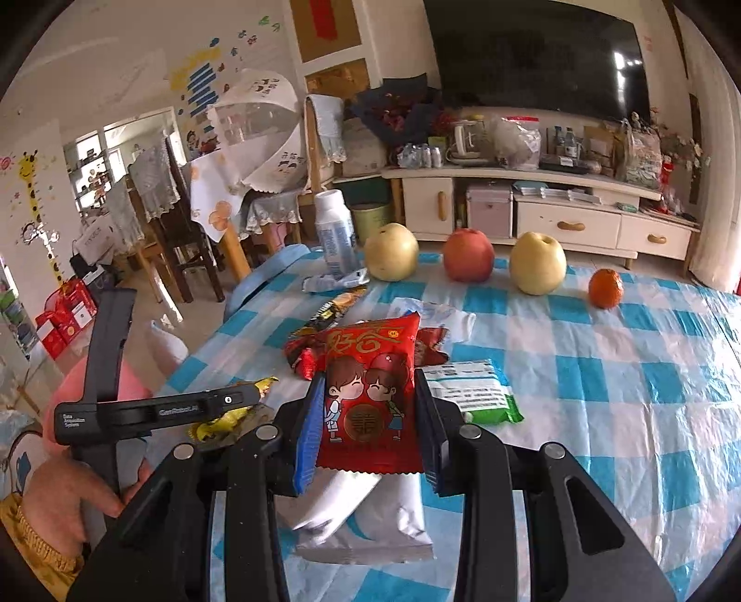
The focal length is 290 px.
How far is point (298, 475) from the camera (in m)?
0.064
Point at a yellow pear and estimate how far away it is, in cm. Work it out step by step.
Position in the image: (392, 253)
Edges: (391, 222), (391, 281)
Apparent size = 281 - 222 = 59 px
Physical size ≈ 8.3 cm
Distance from the camera = focal length * physical size / apparent size = 290 * 8.3 / 59 = 40.8 cm
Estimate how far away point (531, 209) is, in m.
1.107
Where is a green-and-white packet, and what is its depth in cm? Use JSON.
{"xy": [473, 394], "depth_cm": 20.8}
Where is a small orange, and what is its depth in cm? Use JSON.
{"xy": [605, 290], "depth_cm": 26.8}
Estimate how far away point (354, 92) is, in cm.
131.0
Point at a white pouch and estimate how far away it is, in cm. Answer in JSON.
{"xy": [371, 523], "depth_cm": 13.1}
